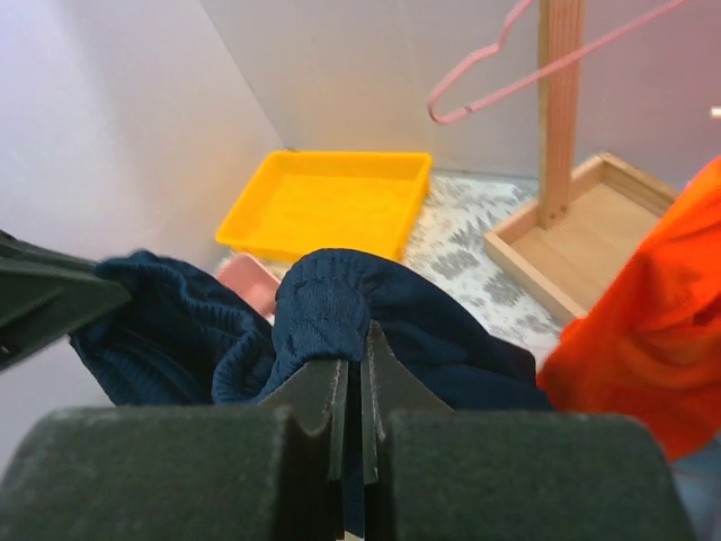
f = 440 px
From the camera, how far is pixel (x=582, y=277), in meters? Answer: Pixel (x=582, y=277) sits about 0.625 m away.
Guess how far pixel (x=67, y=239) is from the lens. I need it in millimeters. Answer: It's about 673 mm away.
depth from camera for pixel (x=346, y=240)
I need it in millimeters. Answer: Pixel (x=346, y=240) sits about 815 mm away.
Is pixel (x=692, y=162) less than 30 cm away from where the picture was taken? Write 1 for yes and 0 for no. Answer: 0
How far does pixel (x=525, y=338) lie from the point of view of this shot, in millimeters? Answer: That's 607 mm.
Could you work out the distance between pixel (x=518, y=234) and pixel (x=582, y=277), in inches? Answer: Around 4.5 in.
